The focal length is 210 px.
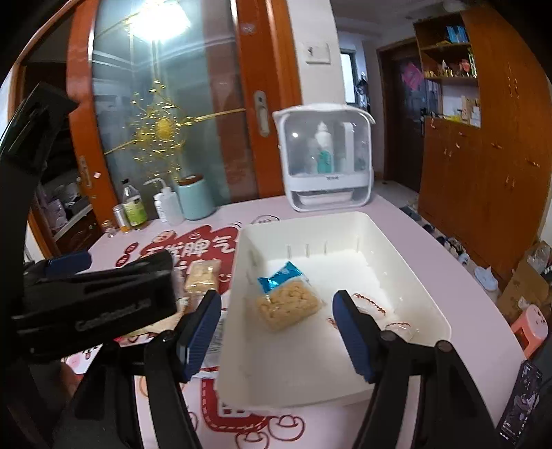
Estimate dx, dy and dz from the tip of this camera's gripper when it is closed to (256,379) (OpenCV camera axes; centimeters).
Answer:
(-2.7, 14.6, 10.0)

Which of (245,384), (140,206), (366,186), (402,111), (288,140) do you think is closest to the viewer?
(245,384)

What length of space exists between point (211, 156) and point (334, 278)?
0.60 m

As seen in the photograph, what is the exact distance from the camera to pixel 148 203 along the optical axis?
74.4 centimetres

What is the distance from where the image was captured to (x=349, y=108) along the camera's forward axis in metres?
0.47

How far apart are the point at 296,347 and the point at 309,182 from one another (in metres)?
0.42

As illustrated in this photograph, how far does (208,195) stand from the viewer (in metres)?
0.66

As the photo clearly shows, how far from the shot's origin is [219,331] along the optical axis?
0.844 ft

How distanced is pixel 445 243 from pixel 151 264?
197.0 cm

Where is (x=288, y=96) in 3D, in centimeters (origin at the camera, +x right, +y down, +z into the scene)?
(4.0, -46.1, 57.7)

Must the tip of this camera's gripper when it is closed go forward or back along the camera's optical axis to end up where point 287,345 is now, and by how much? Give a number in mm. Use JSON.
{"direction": "forward", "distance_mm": 141}

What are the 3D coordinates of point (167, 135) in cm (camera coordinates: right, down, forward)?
(-39.0, -36.7, 62.0)

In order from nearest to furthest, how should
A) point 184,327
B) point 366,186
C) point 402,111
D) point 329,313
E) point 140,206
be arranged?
point 184,327 → point 329,313 → point 366,186 → point 140,206 → point 402,111

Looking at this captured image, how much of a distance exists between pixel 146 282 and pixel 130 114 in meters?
0.84

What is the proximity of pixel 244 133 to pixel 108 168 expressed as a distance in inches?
23.09

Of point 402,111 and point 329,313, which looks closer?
point 329,313

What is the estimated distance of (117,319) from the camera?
64mm

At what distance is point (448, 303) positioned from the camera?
0.872ft

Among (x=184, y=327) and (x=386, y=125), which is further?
(x=386, y=125)

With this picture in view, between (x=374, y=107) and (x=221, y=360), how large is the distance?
11.570ft

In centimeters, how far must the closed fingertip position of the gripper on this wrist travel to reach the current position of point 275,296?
20.1

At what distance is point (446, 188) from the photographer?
1.42m

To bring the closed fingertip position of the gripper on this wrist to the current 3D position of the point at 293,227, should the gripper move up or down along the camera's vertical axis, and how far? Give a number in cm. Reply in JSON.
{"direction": "up", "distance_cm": 5.6}

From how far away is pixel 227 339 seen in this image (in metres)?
0.21

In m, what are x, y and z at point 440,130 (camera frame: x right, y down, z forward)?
(1.480, -0.971, 1.287)

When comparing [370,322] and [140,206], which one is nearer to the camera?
[370,322]

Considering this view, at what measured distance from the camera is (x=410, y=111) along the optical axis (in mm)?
2067
